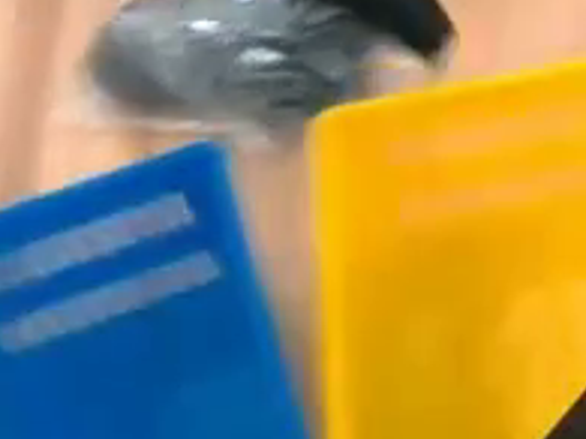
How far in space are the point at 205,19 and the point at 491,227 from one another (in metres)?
0.162

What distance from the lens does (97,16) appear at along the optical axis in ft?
1.631

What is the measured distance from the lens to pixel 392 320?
32.4cm

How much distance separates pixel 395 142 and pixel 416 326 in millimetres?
62

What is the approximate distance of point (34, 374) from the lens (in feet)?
1.175

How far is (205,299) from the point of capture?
1.173ft

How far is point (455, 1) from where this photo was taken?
43.7 centimetres

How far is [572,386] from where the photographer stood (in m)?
0.297

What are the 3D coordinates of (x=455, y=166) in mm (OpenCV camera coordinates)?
(55, -18, 328)

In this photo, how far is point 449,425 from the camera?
0.301 meters

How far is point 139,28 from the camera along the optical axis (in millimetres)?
443

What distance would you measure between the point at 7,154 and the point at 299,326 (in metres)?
0.166

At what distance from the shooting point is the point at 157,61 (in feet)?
1.412

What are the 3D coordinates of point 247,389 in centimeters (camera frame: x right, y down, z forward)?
(-1.3, 5.5, 33.1)

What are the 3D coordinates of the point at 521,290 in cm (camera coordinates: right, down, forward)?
(7.7, 2.4, 32.5)
